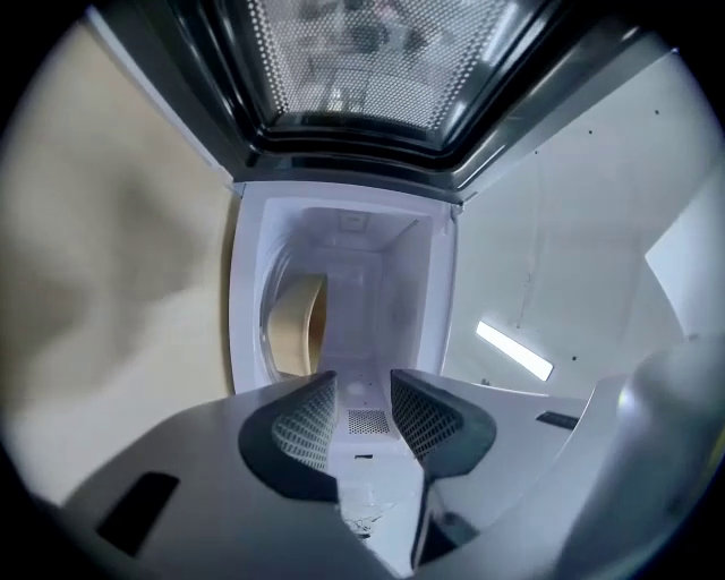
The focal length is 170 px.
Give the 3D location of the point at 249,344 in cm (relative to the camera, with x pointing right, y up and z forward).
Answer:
(-11.8, -5.8, 15.4)

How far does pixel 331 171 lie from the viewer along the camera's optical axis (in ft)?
0.415

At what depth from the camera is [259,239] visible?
0.496ft

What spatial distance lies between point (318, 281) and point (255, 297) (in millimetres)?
89

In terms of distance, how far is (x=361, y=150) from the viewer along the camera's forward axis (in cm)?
10.6

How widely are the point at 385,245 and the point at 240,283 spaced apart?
0.913 feet

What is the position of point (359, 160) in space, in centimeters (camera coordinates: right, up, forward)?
(-0.3, 9.8, 11.2)

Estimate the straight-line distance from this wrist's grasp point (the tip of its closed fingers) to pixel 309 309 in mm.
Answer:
100

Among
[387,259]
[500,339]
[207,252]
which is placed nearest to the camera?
[207,252]

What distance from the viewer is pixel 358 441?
0.174 metres

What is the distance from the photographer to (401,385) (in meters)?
0.095

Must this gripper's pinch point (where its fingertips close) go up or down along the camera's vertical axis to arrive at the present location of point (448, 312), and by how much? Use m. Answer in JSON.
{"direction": "up", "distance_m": 0.029}

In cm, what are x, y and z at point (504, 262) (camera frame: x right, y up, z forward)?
(226.2, 43.2, 227.5)

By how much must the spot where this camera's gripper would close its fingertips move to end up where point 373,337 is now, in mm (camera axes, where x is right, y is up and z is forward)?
(17, -72, 327)

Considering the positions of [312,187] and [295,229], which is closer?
[312,187]

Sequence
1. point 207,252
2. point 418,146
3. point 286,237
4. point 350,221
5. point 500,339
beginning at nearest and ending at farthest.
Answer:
point 418,146
point 207,252
point 286,237
point 350,221
point 500,339

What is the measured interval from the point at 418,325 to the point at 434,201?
0.443ft

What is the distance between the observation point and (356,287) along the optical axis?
0.431 m

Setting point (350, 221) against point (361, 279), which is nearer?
point (350, 221)

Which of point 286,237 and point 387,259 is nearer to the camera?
point 286,237

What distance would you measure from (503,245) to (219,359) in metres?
3.354

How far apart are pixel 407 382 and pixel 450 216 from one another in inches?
6.67

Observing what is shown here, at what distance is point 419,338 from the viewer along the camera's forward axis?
6.81 inches

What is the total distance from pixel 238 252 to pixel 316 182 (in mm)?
104

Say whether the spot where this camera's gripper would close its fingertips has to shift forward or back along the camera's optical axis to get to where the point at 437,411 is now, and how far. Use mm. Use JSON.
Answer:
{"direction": "back", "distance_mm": 45}

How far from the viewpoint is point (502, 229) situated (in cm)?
228.1

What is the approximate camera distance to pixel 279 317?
0.175 m
